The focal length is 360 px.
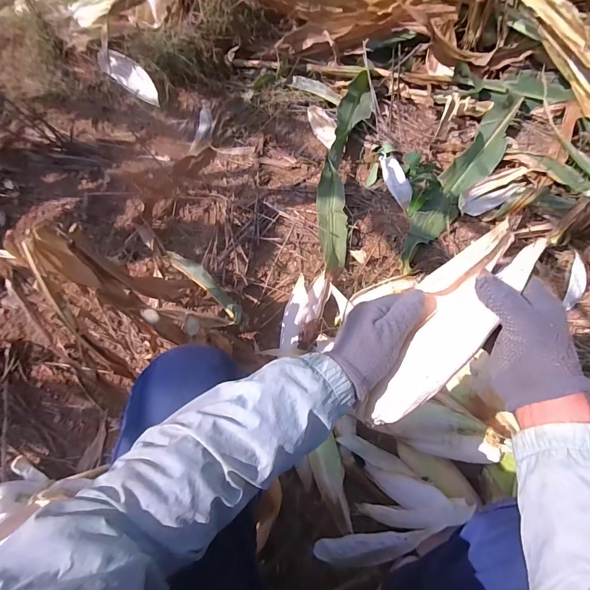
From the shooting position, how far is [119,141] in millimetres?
1079

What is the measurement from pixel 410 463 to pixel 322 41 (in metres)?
1.199

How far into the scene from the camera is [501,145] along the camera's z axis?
929 millimetres

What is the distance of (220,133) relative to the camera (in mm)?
1053

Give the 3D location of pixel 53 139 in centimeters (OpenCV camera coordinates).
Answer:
(-67.2, -43.5, 104.1)

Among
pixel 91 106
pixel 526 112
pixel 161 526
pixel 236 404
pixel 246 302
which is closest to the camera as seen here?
pixel 161 526

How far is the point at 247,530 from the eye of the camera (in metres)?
0.361

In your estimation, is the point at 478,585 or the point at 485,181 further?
the point at 485,181

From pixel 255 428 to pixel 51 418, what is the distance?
66.7 cm

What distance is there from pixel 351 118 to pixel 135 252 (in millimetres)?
681

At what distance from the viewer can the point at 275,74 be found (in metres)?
1.109

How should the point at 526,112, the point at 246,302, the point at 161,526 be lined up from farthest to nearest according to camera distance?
the point at 526,112 > the point at 246,302 > the point at 161,526

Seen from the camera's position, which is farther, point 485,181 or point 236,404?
point 485,181

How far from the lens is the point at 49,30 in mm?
1153

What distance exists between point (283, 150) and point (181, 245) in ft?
1.317

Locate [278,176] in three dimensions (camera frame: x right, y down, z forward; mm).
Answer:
(-42, -328, 989)

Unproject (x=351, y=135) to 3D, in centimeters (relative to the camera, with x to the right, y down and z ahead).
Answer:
(15.6, -43.7, 96.9)

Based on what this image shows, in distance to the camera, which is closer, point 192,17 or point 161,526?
point 161,526

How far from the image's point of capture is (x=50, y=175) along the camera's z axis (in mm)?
1034

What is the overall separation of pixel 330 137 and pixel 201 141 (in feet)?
1.247

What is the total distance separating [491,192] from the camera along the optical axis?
919 mm

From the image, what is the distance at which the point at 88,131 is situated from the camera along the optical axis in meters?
1.104

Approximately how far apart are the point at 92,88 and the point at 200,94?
13.73 inches
